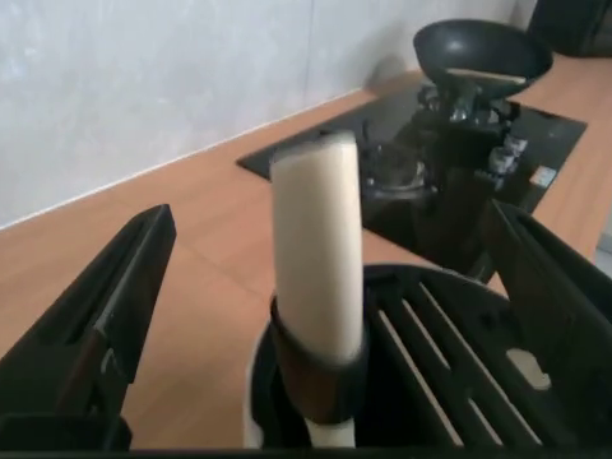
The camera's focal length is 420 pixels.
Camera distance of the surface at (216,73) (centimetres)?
62.0 centimetres

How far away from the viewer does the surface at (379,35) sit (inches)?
34.8 inches

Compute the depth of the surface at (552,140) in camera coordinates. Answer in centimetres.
78.2 centimetres

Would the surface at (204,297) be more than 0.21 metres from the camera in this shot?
yes

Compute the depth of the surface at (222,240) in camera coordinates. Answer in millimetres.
499 millimetres

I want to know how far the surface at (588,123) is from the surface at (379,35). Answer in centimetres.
48.0 centimetres

